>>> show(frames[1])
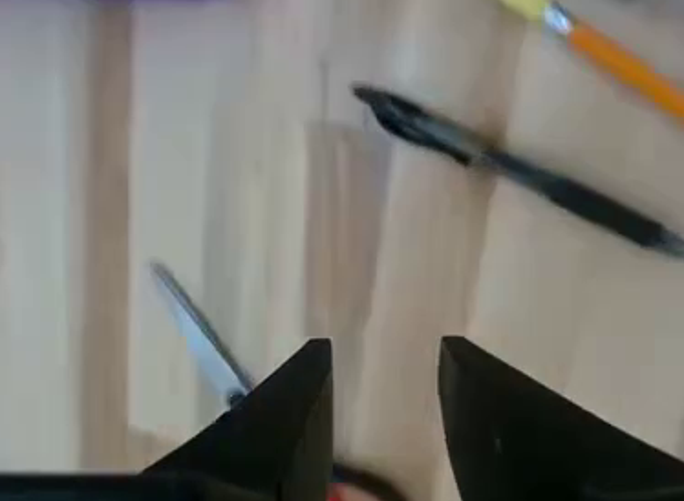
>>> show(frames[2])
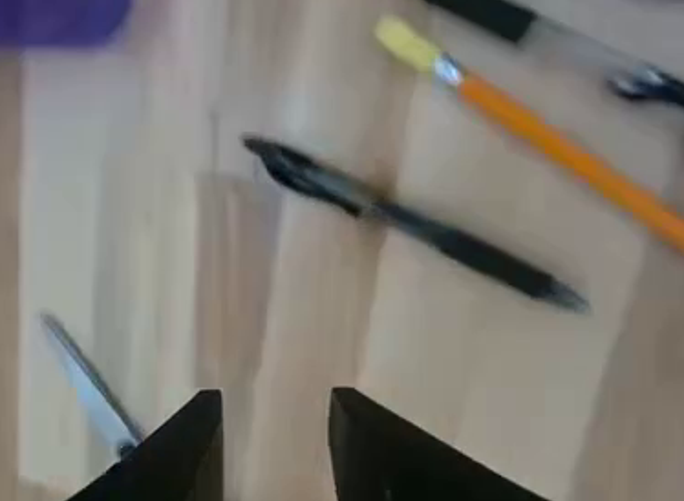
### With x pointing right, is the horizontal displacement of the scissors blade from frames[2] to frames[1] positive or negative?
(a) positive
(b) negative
(a)

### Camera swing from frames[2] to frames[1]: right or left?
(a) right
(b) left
(b)

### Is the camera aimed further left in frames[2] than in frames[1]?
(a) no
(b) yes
(a)

